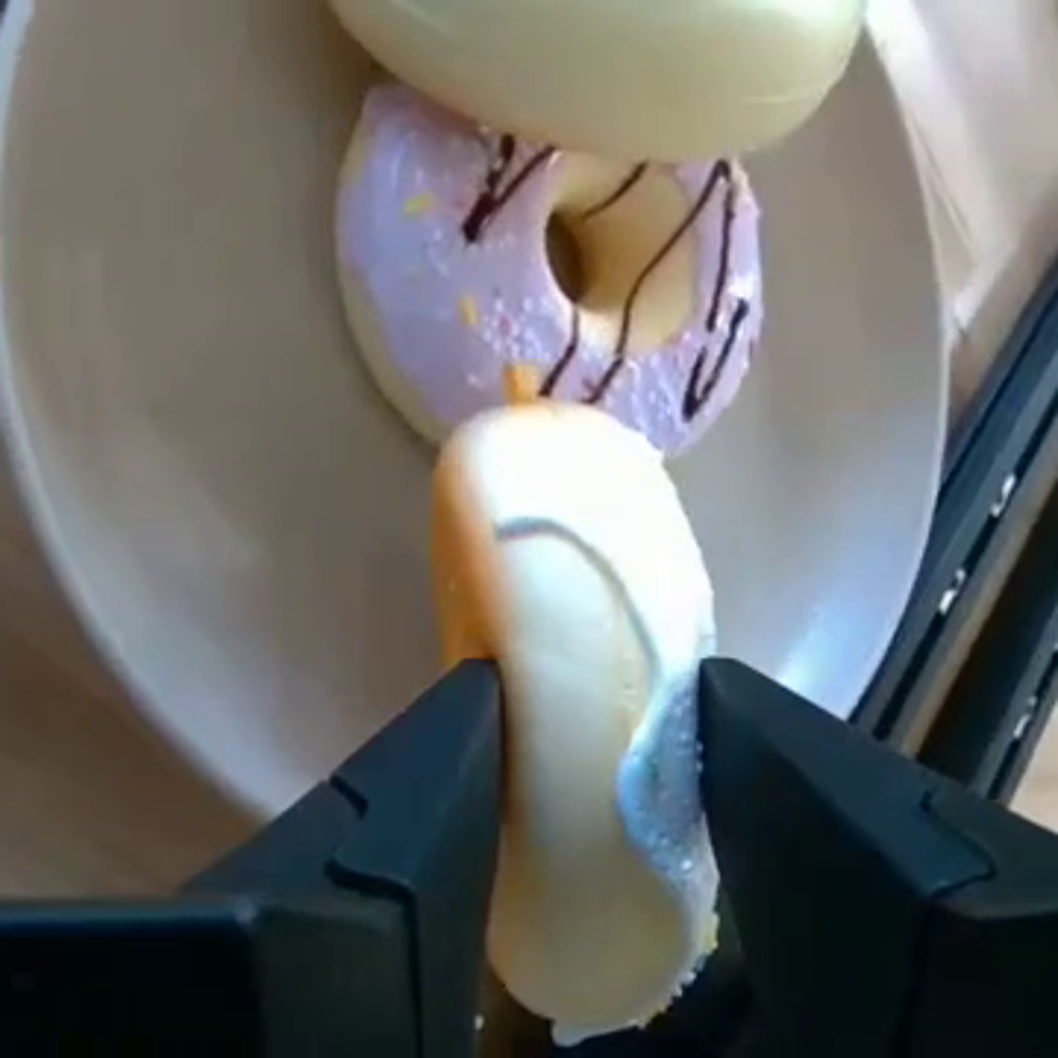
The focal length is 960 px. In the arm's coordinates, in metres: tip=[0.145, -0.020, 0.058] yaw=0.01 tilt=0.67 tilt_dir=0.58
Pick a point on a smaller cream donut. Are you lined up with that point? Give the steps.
Smaller cream donut: pixel (565, 636)
Spot straight below the gripper: (614, 692)
Gap right in the image ≈ -0.009 m
Gap up in the image ≈ 0.007 m
Image right, in the arm's axes = (cos(yaw), sin(yaw)) = (cos(0.01), sin(0.01)) = (1.000, 0.010)
Image up, in the arm's axes = (-sin(yaw), cos(yaw)) = (-0.010, 1.000)
Move = gap right * image right + gap up * image up = -0.009 * (1.000, 0.010) + 0.007 * (-0.010, 1.000) = (-0.009, 0.007) m
Goal = tip + move = (0.145, -0.020) + (-0.009, 0.007) = (0.136, -0.013) m
Distance to move = sqrt((-0.009)^2 + 0.007^2) = 0.011 m
Lined up (within 0.02 m)? 0.011 < 0.02, so yes
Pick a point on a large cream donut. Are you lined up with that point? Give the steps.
Large cream donut: pixel (592, 45)
Spot straight below the gripper: (614, 692)
Gap right in the image ≈ 0.006 m (measured parallel to the ground, though from here the point appears left of the landing spot)
Gap up in the image ≈ 0.081 m
Image right, in the arm's axes = (cos(yaw), sin(yaw)) = (cos(0.01), sin(0.01)) = (1.000, 0.010)
Image up, in the arm's axes = (-sin(yaw), cos(yaw)) = (-0.010, 1.000)
Move = gap right * image right + gap up * image up = 0.006 * (1.000, 0.010) + 0.081 * (-0.010, 1.000) = (0.005, 0.081) m
Goal = tip + move = (0.145, -0.020) + (0.005, 0.081) = (0.150, 0.061) m
Distance to move = sqrt(0.005^2 + 0.081^2) = 0.081 m
Lined up (within 0.02 m)? 0.081 >= 0.02, so no
